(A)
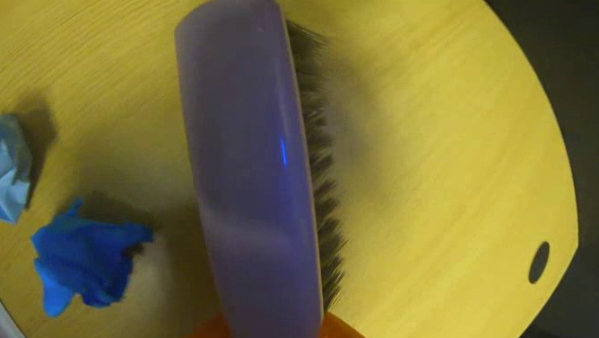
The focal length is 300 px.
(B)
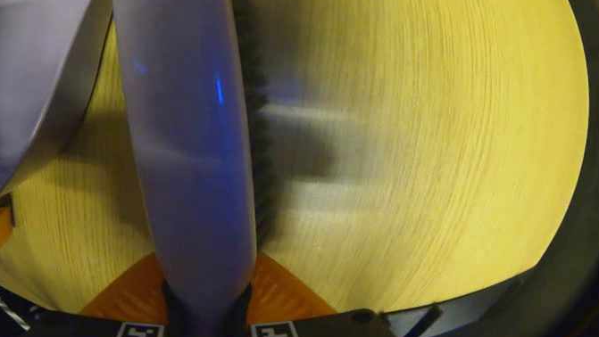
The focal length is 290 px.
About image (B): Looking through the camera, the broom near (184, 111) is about 7 centimeters away.
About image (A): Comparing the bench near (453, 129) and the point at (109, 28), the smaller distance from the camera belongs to the point at (109, 28).
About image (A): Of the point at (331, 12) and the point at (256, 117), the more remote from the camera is the point at (331, 12).
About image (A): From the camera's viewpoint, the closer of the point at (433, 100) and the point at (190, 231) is the point at (190, 231).
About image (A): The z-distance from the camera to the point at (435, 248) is 16 centimeters.
